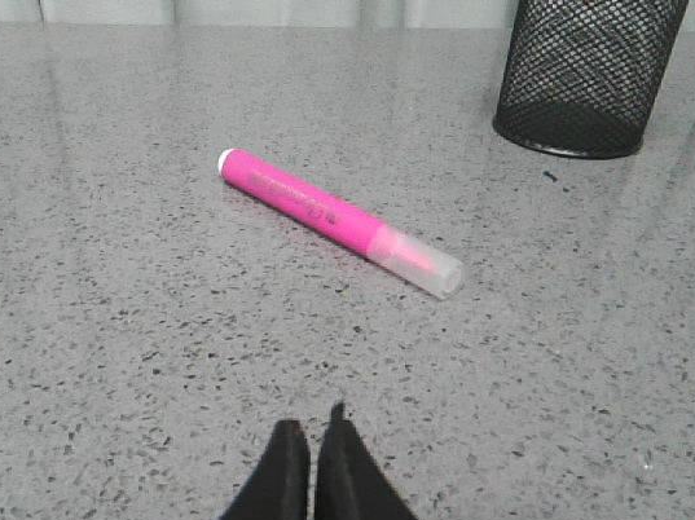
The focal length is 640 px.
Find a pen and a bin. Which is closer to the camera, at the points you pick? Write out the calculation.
Pen: at (339, 223), depth ~ 25.3 cm
Bin: at (585, 70), depth ~ 32.9 cm
Depths: 25.3 < 32.9
Closer to the camera: pen
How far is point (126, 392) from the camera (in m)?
0.187
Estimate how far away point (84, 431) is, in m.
0.175
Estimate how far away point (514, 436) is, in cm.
17.8
